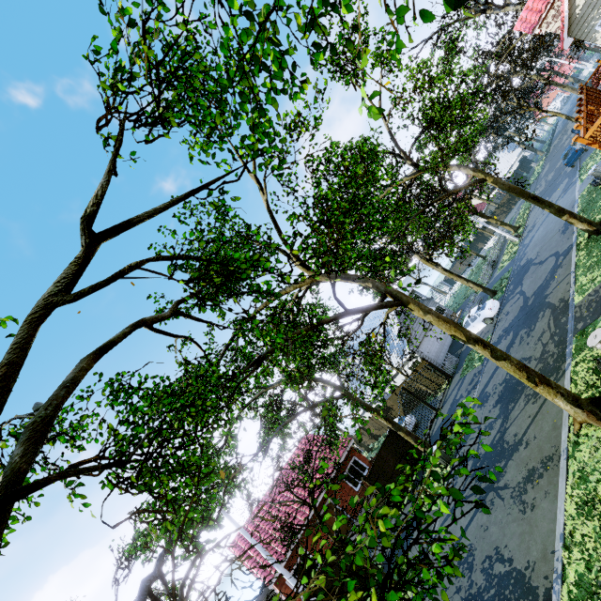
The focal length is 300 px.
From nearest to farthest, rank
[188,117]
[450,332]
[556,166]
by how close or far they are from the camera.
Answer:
[188,117] < [450,332] < [556,166]

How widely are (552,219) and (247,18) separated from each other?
30853mm

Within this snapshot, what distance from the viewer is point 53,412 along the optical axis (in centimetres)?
454

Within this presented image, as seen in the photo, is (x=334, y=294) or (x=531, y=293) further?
(x=531, y=293)

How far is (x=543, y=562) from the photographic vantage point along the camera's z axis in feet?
24.7

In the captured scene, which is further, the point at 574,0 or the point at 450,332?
the point at 574,0

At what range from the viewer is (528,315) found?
1764 centimetres

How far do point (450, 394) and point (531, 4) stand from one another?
974 inches

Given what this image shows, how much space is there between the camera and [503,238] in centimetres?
3897

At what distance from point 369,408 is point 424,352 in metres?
11.7

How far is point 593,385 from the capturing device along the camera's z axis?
30.9 feet

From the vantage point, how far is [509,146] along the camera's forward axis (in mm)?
68375

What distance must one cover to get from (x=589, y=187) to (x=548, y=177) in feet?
68.1

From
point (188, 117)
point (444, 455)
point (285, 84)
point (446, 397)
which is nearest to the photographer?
point (285, 84)

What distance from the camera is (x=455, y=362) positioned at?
24.6 meters

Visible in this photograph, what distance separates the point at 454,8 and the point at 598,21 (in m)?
24.5

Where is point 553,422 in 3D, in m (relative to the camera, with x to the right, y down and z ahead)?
(8.62, 4.14, 10.23)

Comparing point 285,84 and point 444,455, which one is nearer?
point 285,84

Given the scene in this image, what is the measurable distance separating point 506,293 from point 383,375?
18.6 meters

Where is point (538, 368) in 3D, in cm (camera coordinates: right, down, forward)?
(1039, 297, 1312)

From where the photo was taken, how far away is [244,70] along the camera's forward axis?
3.33m

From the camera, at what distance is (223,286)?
10.4 meters

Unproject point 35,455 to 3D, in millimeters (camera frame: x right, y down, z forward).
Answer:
(-3659, 2143, 4145)
